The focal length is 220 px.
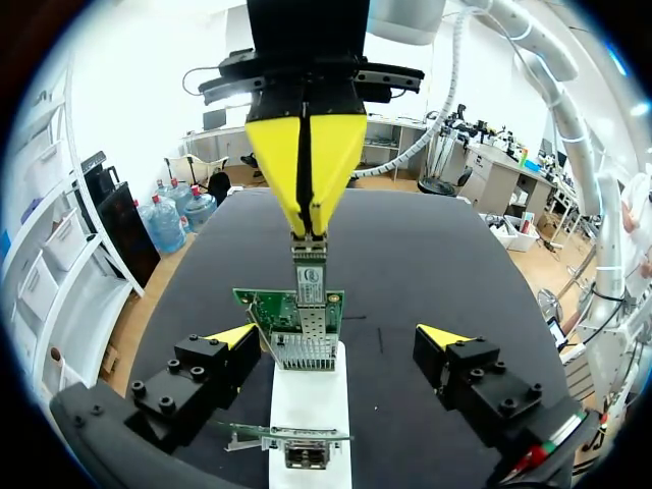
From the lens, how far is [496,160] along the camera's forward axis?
1313 mm

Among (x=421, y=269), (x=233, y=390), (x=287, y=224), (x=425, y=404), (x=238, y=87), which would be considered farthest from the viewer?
(x=287, y=224)

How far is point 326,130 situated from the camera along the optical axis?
0.253 ft

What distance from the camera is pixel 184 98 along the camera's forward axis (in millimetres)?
1601

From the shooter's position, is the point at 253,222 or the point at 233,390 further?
the point at 253,222

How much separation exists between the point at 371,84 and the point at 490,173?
1870 mm

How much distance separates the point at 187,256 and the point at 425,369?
1.362 ft

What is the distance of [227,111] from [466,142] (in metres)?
2.87

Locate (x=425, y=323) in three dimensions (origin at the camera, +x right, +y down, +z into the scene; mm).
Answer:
(122, 102, 263)

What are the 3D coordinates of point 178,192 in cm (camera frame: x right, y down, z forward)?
(-131.4, -47.7, 139.2)

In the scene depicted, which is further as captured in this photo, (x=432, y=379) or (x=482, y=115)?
(x=482, y=115)

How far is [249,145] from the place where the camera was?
8.377 feet

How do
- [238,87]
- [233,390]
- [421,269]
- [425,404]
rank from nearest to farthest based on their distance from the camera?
[233,390], [238,87], [425,404], [421,269]

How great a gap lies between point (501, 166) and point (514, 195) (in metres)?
0.47

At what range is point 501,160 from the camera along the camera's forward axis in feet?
4.55

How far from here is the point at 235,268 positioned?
32.6 centimetres

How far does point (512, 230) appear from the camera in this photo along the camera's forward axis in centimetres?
146.7

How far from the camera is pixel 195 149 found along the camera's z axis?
214.4cm

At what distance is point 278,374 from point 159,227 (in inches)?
66.44

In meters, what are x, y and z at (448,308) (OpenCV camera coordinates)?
(0.168, 0.088, 0.281)

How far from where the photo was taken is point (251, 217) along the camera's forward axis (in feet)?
1.43

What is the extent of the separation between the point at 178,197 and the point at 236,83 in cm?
180.4
